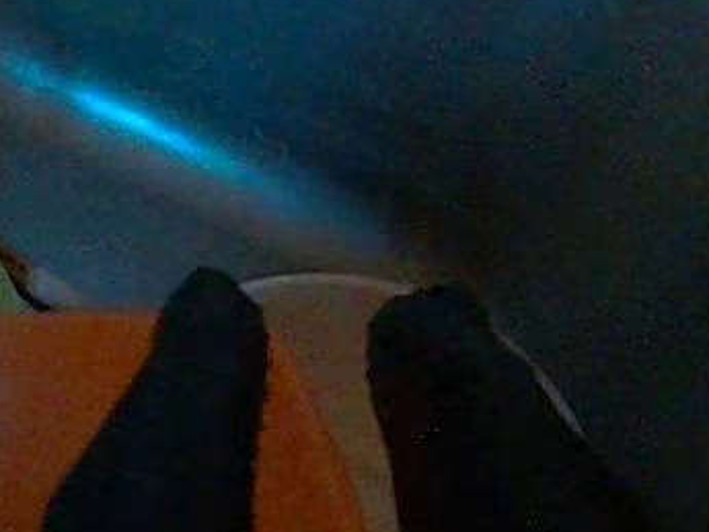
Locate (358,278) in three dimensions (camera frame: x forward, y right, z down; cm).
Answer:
(33.7, 0.2, 0.4)

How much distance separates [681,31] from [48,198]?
0.825ft

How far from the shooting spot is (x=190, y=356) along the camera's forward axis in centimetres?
8.0

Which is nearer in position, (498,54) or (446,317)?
(446,317)

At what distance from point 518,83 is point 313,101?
0.084m

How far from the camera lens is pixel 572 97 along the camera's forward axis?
0.993ft

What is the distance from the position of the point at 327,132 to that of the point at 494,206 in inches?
3.00

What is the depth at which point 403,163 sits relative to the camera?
1.127 feet

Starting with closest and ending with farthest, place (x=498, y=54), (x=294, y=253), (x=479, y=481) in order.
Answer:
1. (x=479, y=481)
2. (x=498, y=54)
3. (x=294, y=253)

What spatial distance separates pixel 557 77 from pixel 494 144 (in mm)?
35

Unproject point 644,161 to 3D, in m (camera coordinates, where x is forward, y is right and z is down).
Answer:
(0.293, 0.099, -0.036)

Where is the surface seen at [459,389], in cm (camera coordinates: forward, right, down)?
(7.7, 0.9, 1.1)

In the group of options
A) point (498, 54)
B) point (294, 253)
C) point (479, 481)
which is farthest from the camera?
point (294, 253)

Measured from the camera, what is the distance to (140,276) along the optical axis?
338mm

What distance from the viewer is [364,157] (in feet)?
1.145

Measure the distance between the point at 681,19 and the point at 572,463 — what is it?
25.3 cm

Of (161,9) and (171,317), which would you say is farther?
(161,9)

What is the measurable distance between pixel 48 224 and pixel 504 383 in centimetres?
29.7

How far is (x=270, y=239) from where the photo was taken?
36.6cm

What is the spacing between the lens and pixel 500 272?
33.7cm

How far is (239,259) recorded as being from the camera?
0.359 m

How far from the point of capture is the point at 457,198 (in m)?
0.338

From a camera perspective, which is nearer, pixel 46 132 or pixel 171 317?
pixel 171 317
